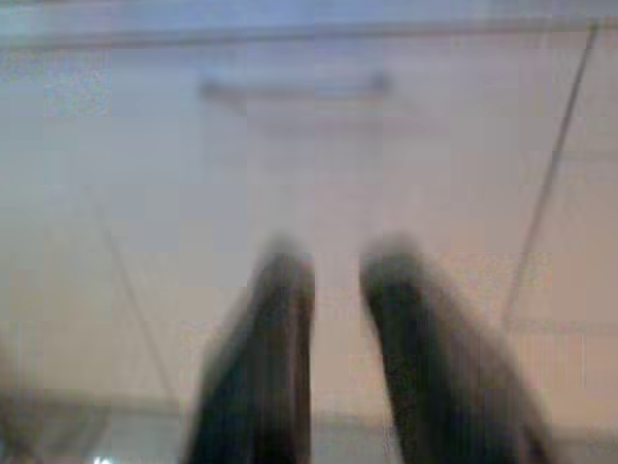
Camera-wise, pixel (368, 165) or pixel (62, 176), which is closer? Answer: Pixel (368, 165) is closer to the camera.
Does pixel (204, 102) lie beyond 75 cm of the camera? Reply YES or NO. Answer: NO
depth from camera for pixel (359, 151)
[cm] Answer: About 41.8 cm from the camera.
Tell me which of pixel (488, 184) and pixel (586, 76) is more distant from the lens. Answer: Looks like pixel (488, 184).
